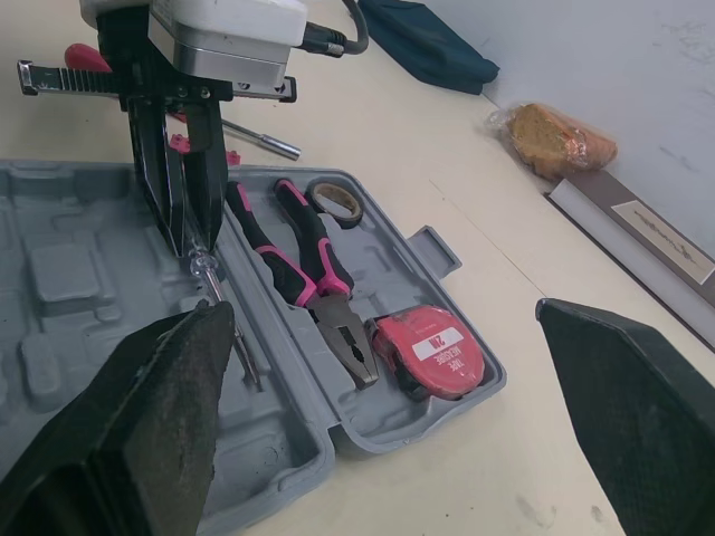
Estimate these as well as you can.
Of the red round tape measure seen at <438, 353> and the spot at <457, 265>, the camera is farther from the spot at <457, 265>.
